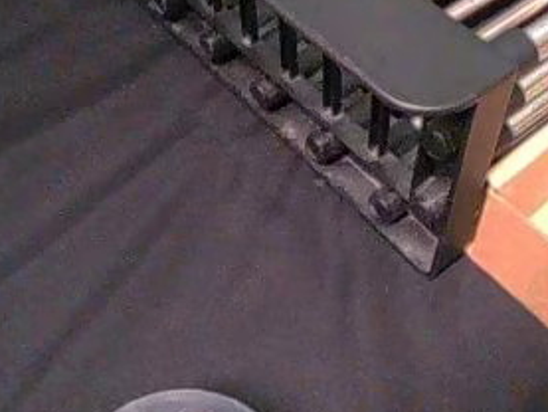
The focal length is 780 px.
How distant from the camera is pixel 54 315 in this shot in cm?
24.6

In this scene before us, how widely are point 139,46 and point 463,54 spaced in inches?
6.69

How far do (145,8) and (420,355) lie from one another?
185 millimetres

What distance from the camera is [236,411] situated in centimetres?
19.8

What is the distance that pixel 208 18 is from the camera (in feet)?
0.966

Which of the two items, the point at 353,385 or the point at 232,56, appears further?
the point at 232,56

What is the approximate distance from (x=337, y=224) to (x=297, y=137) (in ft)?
0.118

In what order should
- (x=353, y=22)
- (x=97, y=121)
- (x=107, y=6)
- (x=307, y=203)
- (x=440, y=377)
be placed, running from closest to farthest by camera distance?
1. (x=353, y=22)
2. (x=440, y=377)
3. (x=307, y=203)
4. (x=97, y=121)
5. (x=107, y=6)

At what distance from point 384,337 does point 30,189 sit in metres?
0.134

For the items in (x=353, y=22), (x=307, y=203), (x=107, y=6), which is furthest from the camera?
(x=107, y=6)

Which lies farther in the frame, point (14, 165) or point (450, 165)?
point (14, 165)

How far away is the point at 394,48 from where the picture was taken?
0.182 m

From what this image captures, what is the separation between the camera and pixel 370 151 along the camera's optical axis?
0.249 meters

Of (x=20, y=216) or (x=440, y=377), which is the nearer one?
(x=440, y=377)

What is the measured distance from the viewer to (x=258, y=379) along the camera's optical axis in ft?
0.752

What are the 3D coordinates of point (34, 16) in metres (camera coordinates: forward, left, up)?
(0.329, 0.100, 0.079)

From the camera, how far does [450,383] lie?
8.82 inches

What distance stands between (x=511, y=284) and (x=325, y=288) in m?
0.057

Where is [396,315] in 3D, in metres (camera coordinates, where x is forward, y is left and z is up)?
(0.238, -0.038, -0.034)

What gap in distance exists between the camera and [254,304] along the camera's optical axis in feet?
0.801

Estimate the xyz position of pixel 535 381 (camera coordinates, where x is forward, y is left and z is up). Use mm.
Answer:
(222, -76, -51)

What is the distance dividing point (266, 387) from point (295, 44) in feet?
0.370

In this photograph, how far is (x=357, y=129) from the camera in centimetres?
25.5
